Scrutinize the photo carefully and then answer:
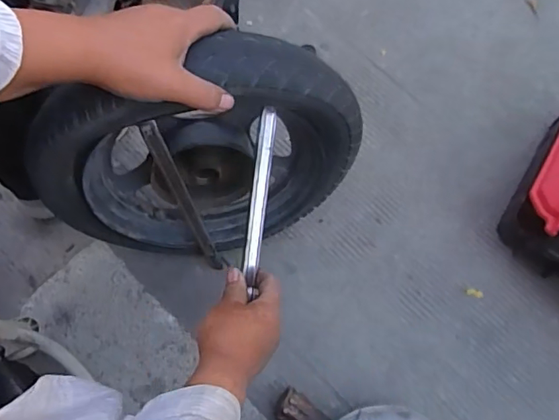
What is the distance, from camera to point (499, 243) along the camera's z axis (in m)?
0.735

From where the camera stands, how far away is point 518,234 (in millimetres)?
684

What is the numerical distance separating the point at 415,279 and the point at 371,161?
181 mm

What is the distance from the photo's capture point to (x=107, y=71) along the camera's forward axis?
1.171ft

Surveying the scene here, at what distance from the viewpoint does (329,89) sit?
471 mm

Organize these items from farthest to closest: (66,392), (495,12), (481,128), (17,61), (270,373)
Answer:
1. (495,12)
2. (481,128)
3. (270,373)
4. (66,392)
5. (17,61)

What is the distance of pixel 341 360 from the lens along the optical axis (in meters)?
0.689

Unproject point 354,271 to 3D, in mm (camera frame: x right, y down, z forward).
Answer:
(106, 87, 718)

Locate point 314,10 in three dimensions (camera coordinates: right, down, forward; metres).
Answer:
(0.058, -0.330, 0.837)

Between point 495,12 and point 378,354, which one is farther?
point 495,12

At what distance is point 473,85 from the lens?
806 millimetres

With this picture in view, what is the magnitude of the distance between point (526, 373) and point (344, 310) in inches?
9.85

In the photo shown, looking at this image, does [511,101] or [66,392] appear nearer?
[66,392]

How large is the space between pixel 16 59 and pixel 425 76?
25.30 inches

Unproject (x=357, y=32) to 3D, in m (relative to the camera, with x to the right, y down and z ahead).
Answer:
(0.126, -0.288, 0.825)

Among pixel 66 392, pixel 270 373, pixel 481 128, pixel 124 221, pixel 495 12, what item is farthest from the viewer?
pixel 495 12

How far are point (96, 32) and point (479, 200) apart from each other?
1.939 feet

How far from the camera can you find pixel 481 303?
0.700 meters

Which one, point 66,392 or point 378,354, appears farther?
point 378,354

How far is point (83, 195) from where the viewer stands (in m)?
0.529

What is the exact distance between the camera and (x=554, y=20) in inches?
33.70

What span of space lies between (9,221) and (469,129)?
69.3 cm

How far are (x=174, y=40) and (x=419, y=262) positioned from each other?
487 millimetres
